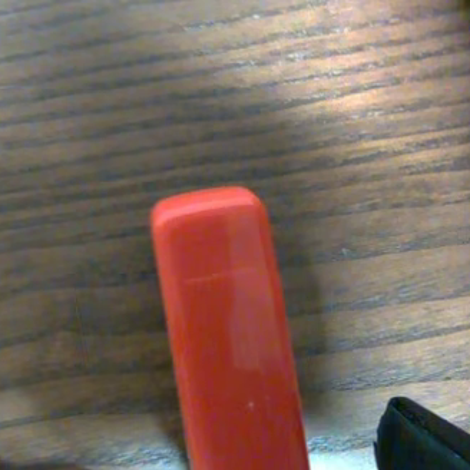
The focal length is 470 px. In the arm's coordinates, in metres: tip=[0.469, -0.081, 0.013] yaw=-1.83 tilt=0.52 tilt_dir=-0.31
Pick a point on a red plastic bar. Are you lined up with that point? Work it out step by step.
Red plastic bar: pixel (229, 344)
Going straight down, the gripper lands at: (170, 423)
Gap right in the picture ≈ 0.009 m
Gap up in the picture ≈ 0.019 m
Picture right, in the arm's axes = (cos(yaw), sin(yaw)) = (cos(-1.83), sin(-1.83)) = (-0.256, -0.967)
Picture up, in the arm's axes = (-sin(yaw), cos(yaw)) = (0.967, -0.256)
Move = gap right * picture right + gap up * picture up = 0.009 * (-0.256, -0.967) + 0.019 * (0.967, -0.256) = (0.016, -0.014) m
Goal = tip + move = (0.469, -0.081) + (0.016, -0.014) = (0.485, -0.095) m
Length of the move = sqrt(0.016^2 + (-0.014)^2) = 0.021 m
Lined up (within 0.02 m)? 0.021 >= 0.02, so no
